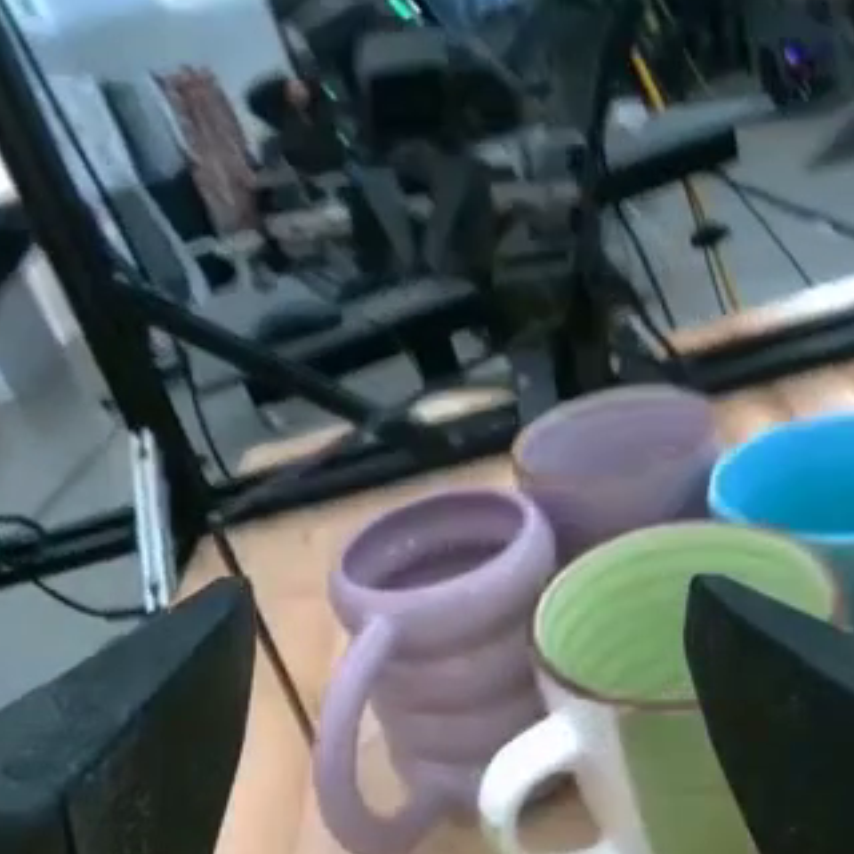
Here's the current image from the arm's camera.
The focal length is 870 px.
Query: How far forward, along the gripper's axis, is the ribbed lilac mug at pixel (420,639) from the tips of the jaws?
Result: About 16.5 cm along the axis.
